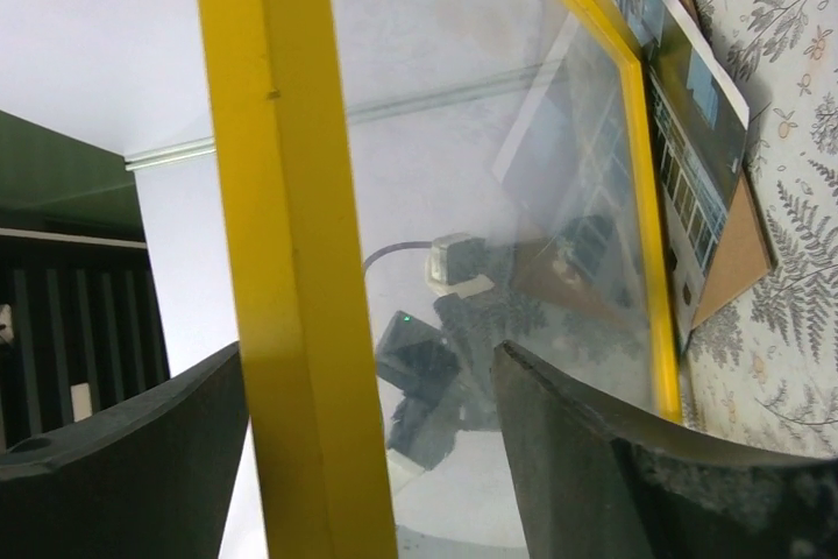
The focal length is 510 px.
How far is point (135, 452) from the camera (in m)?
0.08
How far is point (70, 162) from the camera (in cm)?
193.7
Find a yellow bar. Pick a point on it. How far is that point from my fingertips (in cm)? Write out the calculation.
Where the fingertips would meet: pixel (372, 347), depth: about 14.9 cm
Yellow bar: pixel (282, 151), depth: about 9.9 cm
Ahead = object depth - fingertip depth = 9.9 - 14.9 = -5.0 cm
Right of the fingertips: about -1.8 cm
Down from the fingertips: about -4.5 cm
Total distance = sqrt(ahead^2 + right^2 + down^2) = sqrt((-5.0)^2 + (-1.8)^2 + (-4.5)^2) = 7.0 cm
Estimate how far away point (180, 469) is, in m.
0.09
